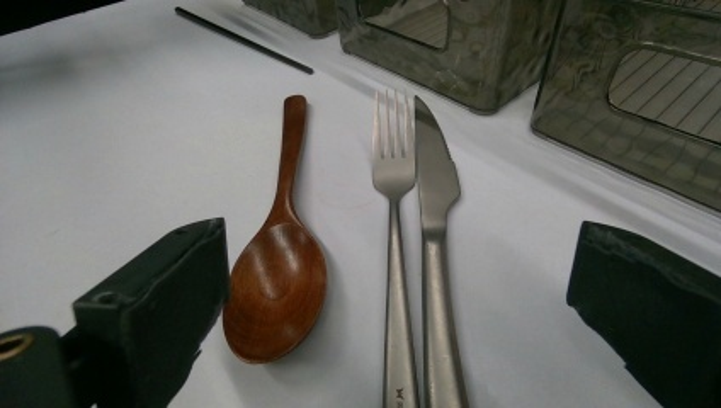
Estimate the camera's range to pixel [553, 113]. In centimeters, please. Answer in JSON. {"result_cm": 19.5}
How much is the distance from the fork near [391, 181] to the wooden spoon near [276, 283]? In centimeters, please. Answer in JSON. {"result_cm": 8.1}
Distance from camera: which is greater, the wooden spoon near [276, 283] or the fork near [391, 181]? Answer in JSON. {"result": "fork"}
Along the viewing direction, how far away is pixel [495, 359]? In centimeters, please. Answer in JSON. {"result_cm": 13.1}
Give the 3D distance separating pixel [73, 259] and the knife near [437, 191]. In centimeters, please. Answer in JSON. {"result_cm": 18.7}
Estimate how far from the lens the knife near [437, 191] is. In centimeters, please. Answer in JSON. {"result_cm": 18.6}
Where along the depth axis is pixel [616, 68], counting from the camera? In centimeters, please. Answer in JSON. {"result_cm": 16.1}
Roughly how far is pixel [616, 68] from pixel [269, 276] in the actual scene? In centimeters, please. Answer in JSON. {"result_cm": 17.4}
